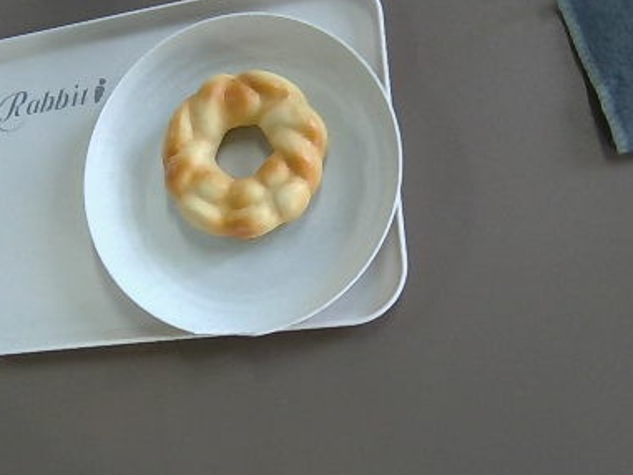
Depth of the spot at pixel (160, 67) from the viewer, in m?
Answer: About 0.493 m.
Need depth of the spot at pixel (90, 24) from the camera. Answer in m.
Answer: About 0.522 m.
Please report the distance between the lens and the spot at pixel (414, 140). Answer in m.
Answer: About 0.471 m.
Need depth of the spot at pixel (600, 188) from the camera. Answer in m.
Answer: About 0.446 m.
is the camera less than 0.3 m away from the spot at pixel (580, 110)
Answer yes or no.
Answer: No.
